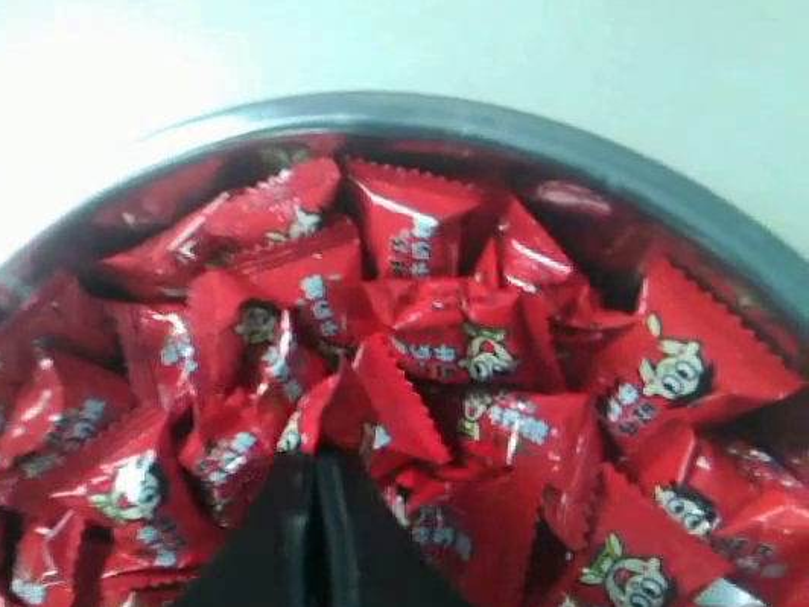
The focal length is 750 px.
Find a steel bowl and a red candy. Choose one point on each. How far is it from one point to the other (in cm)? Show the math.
Steel bowl: at (587, 186), depth ≈ 13.7 cm
Red candy: at (415, 212), depth ≈ 15.3 cm
Offset across the image ≈ 2.9 cm
Depth offset = 15.3 - 13.7 = 1.6 cm
Straight-line distance = √(offset across the image² + depth offset²) = √(2.9² + 1.6²) = 3.3 cm
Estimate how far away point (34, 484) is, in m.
0.17
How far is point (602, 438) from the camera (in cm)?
14.8
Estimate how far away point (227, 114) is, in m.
0.16
